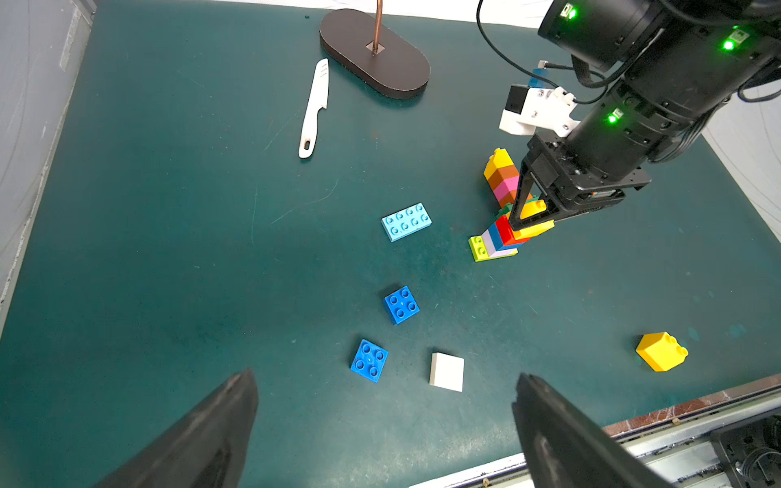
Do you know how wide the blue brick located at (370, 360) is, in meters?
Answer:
Around 0.032 m
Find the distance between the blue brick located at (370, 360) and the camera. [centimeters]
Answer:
Around 30.0 cm
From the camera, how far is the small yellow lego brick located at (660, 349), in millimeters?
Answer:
Around 342 mm
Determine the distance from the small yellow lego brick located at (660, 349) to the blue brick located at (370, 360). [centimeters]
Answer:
Around 36.4 cm
